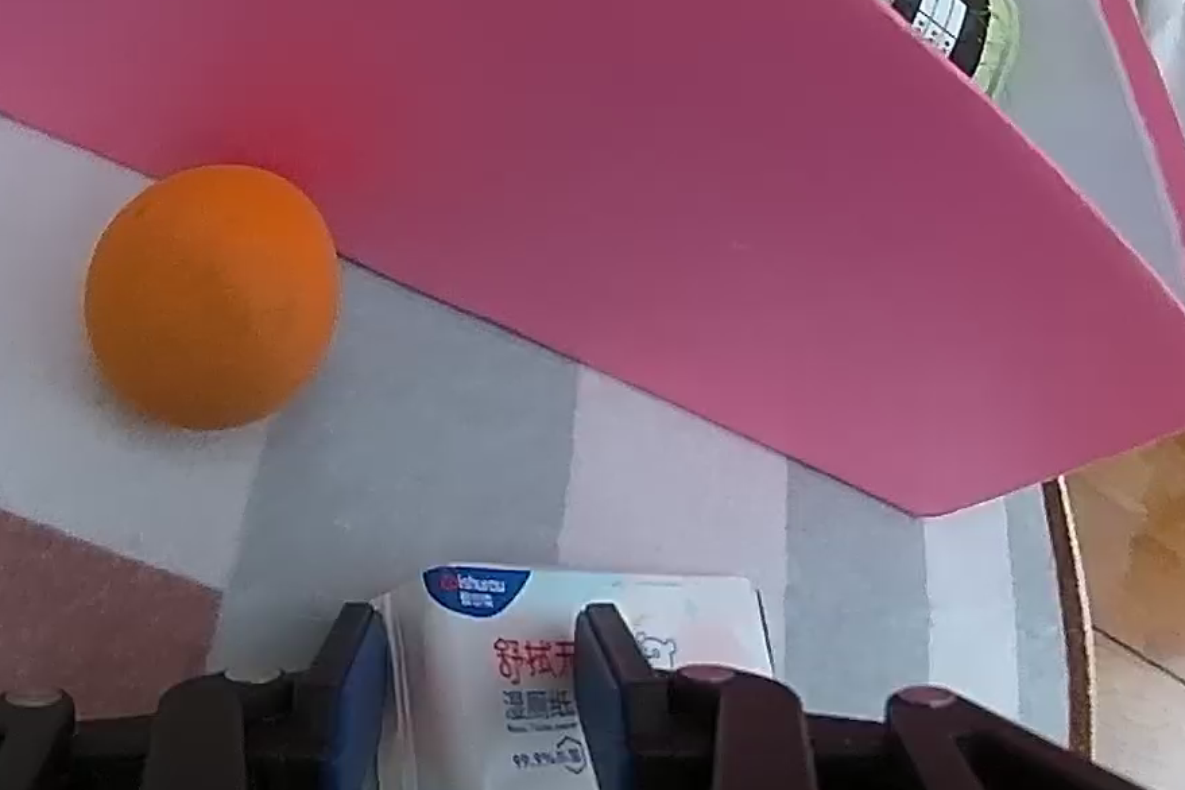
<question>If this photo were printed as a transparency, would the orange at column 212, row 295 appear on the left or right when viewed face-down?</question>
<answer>right</answer>
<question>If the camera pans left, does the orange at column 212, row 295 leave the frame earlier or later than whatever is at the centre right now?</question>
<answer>later</answer>
